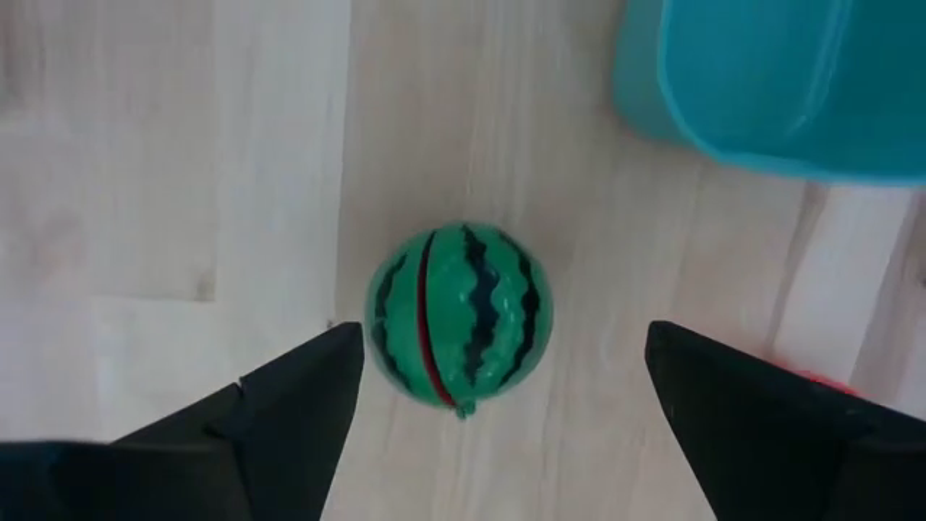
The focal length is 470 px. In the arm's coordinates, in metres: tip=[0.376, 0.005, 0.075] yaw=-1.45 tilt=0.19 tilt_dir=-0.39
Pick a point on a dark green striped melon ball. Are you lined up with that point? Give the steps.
Dark green striped melon ball: at (457, 295)
Going straight down, the gripper lands at: (494, 316)
Error right in the image ≈ -0.010 m
Error up in the image ≈ 0.005 m
Image right, in the arm's axes = (cos(yaw), sin(yaw)) = (cos(-1.45), sin(-1.45)) = (0.121, -0.993)
Image up, in the arm's axes = (-sin(yaw), cos(yaw)) = (0.993, 0.121)
Move = error right × image right + error up × image up = -0.010 × (0.121, -0.993) + 0.005 × (0.993, 0.121) = (0.004, 0.011) m
Goal = tip + move = (0.376, 0.005) + (0.004, 0.011) = (0.380, 0.016) m
Distance to move = √(0.004² + 0.011²) = 0.012 m
Lined up (within 0.02 m)? 0.012 < 0.02, so yes
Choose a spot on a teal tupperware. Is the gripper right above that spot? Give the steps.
Teal tupperware: at (776, 81)
Going straight down, the gripper lands at: (494, 316)
Error right in the image ≈ 0.118 m
Error up in the image ≈ 0.074 m
Image right, in the arm's axes = (cos(yaw), sin(yaw)) = (cos(-1.45), sin(-1.45)) = (0.121, -0.993)
Image up, in the arm's axes = (-sin(yaw), cos(yaw)) = (0.993, 0.121)
Move = error right × image right + error up × image up = 0.118 × (0.121, -0.993) + 0.074 × (0.993, 0.121) = (0.088, -0.108) m
Goal = tip + move = (0.376, 0.005) + (0.088, -0.108) = (0.464, -0.103) m
Distance to move = √(0.088² + (-0.108)²) = 0.139 m
Lined up (within 0.02 m)? 0.139 ≥ 0.02, so no
